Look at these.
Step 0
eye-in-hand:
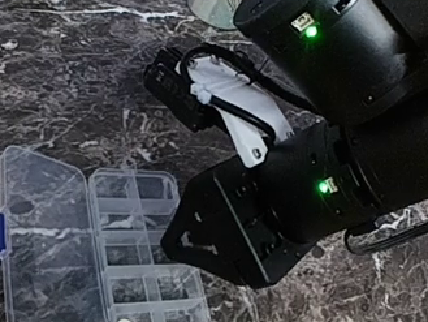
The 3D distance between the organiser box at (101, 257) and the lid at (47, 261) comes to 0.038 m.
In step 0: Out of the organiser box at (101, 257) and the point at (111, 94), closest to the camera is the organiser box at (101, 257).
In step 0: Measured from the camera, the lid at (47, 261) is 0.266 m away.
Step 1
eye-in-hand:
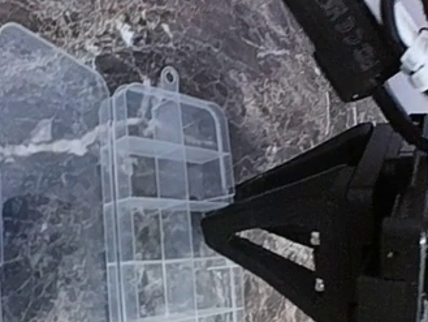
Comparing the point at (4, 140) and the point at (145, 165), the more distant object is the point at (145, 165).
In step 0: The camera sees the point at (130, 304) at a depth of 0.275 m.
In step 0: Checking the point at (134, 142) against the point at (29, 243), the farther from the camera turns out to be the point at (134, 142).
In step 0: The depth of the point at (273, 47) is 0.158 m.
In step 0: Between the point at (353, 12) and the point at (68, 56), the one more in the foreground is the point at (353, 12).
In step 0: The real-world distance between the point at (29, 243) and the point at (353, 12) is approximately 0.232 m.
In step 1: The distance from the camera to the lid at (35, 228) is 0.159 m.
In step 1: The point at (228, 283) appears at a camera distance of 0.223 m.
